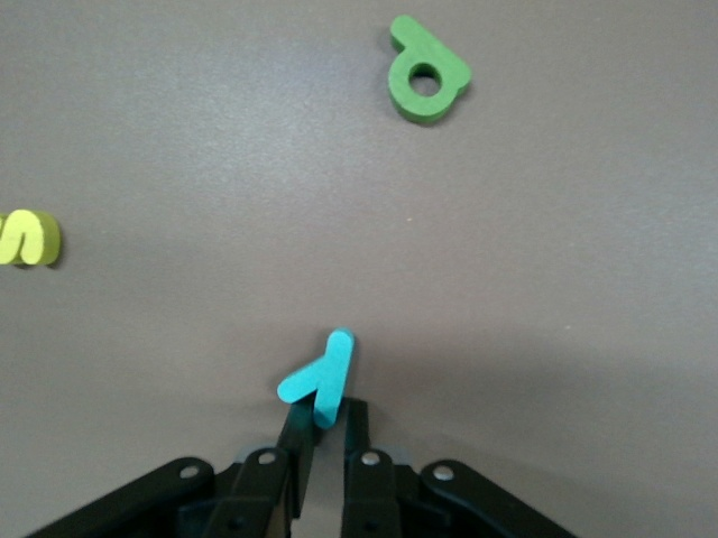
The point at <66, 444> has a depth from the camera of 16.4 centimetres.
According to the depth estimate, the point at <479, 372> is 15.5 centimetres from the camera.
